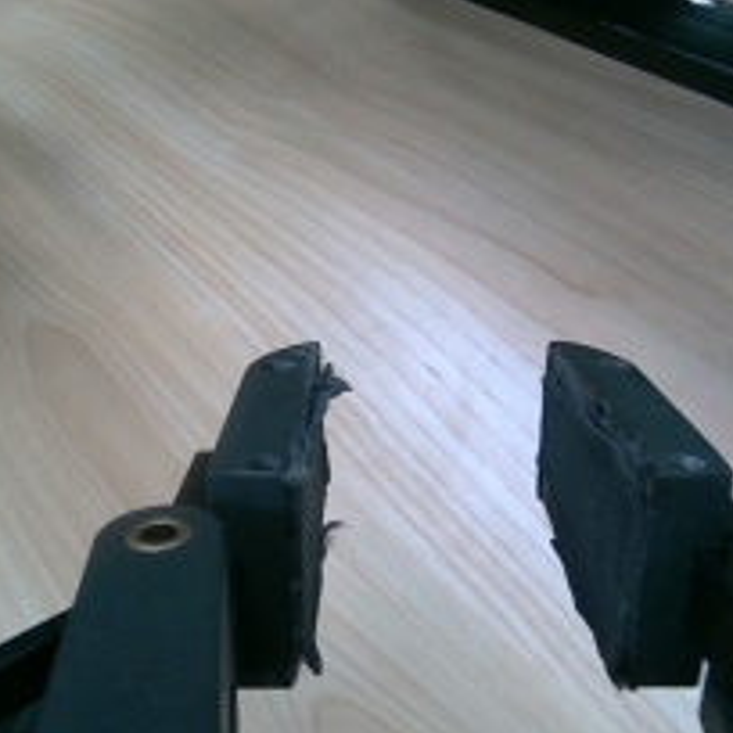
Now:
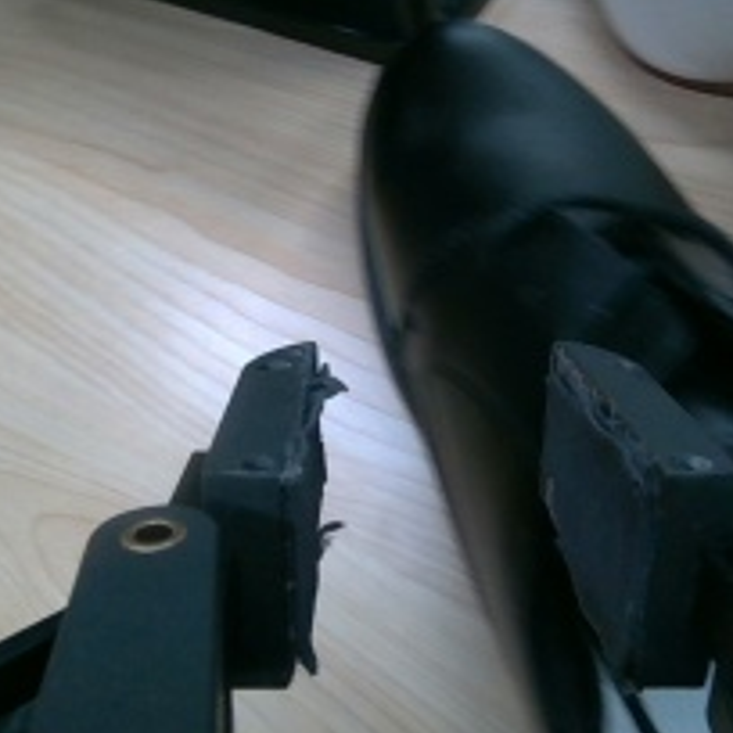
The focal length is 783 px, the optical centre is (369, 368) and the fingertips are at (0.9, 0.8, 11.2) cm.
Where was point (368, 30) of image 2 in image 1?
out of view
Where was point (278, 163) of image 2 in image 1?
out of view
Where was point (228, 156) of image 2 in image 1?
[692, 291]
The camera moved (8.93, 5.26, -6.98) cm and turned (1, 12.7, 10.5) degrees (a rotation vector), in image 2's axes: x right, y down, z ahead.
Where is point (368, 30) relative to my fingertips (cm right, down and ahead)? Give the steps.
In image 1: out of view, so can't triangulate
Depth: about 30.3 cm
Right of the camera = (x - centre x) * depth / focal length = (368 - 369) * 30.3 / 783 = 0.0 cm
Down from the camera = (y - centre y) * depth / focal length = (30 - 368) * 30.3 / 783 = -13.1 cm
From the fingertips = (right, down, depth) - fingertips = (0.0, -13.1, 30.3) - (0.9, 0.8, 11.2) = (-0.9, -13.9, 19.1) cm
Between the fingers? no
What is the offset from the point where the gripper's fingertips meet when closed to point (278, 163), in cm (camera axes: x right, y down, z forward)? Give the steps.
In image 1: out of view, so can't triangulate
Depth: about 29.3 cm
Right of the camera = (x - centre x) * depth / focal length = (278 - 369) * 29.3 / 783 = -3.4 cm
Down from the camera = (y - centre y) * depth / focal length = (163 - 368) * 29.3 / 783 = -7.7 cm
From the fingertips = (right, down, depth) - fingertips = (-3.4, -7.7, 29.3) - (0.9, 0.8, 11.2) = (-4.3, -8.5, 18.1) cm
Between the fingers? no
